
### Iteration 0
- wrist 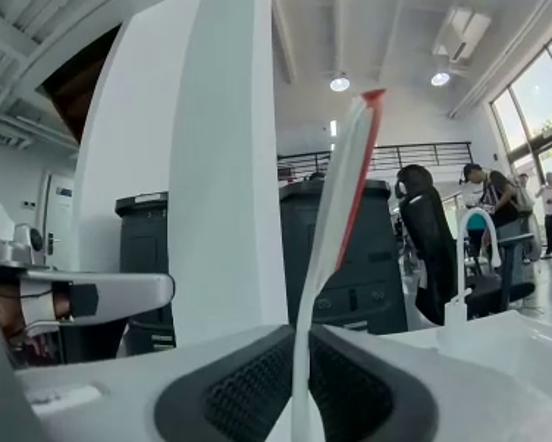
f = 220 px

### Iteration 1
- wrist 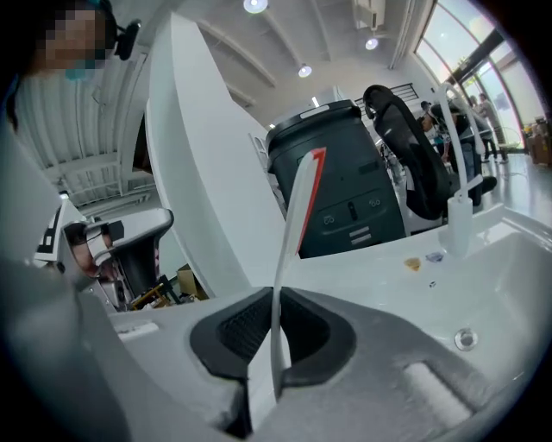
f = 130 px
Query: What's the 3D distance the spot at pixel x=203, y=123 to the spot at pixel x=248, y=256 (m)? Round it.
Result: Between the spot at pixel x=203, y=123 and the spot at pixel x=248, y=256, the distance is 0.3 meters.
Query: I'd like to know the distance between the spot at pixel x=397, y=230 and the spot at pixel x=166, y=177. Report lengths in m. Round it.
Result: The estimated distance from the spot at pixel x=166, y=177 to the spot at pixel x=397, y=230 is 1.0 meters.
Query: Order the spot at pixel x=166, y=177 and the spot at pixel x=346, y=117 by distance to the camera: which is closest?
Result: Weighing the spot at pixel x=166, y=177 against the spot at pixel x=346, y=117 for camera distance, the nearer is the spot at pixel x=166, y=177.
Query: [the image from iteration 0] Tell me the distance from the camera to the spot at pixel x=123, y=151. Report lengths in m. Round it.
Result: The spot at pixel x=123, y=151 lies at roughly 1.1 meters from the camera.
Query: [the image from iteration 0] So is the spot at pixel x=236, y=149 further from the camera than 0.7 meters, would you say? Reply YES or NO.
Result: NO.
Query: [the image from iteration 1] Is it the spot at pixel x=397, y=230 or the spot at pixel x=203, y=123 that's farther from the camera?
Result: Depth comparison of the spot at pixel x=397, y=230 and the spot at pixel x=203, y=123: the farther is the spot at pixel x=397, y=230.
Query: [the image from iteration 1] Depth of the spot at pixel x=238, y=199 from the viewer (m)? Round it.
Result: From the lens, the spot at pixel x=238, y=199 is about 0.3 meters away.
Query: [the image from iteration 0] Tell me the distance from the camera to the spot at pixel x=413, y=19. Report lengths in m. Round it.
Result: The distance between the lens and the spot at pixel x=413, y=19 is 3.1 meters.
